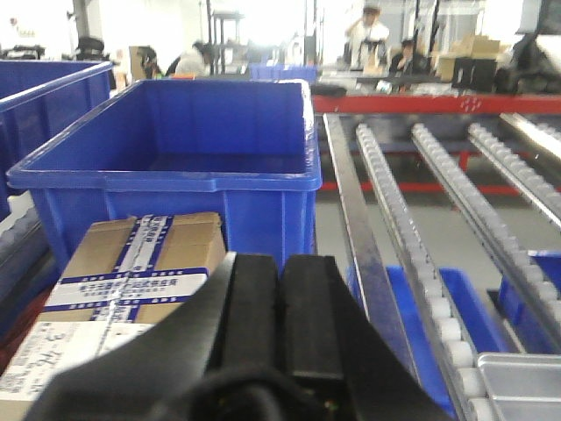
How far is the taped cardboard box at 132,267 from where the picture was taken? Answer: Estimated at 42 cm.
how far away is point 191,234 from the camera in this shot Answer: The camera is 45 cm from point 191,234.
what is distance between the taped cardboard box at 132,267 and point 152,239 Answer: roughly 4 cm
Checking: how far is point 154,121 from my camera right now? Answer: Depth: 93 cm.
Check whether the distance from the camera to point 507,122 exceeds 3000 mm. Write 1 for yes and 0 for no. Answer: 0
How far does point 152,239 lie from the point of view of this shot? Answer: Point 152,239 sits about 45 cm away.
